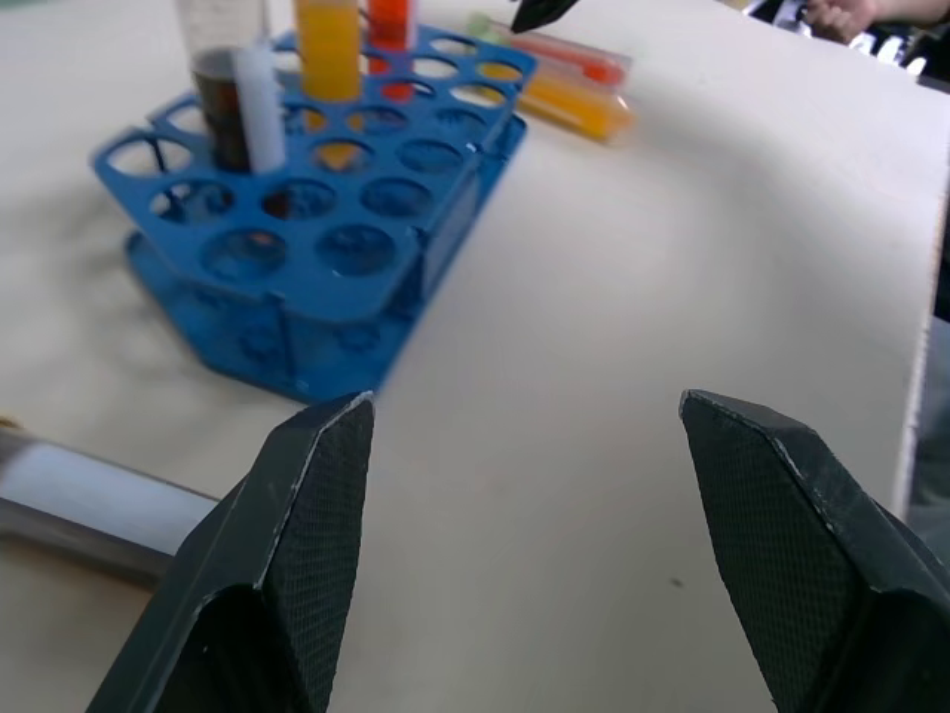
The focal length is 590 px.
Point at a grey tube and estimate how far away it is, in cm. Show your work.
Pixel: (89, 505)
Opposite edges: (77, 554), (110, 462)
Apparent size = sqrt((110 - 77)^2 + (554 - 462)^2) = 98 px
Physical size: about 2.5 cm
Depth = focal length * physical size / apparent size = 590 * 2.5 / 98 = 15.1 cm
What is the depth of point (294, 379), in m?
0.212
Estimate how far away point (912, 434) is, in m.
0.247
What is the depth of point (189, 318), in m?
0.223
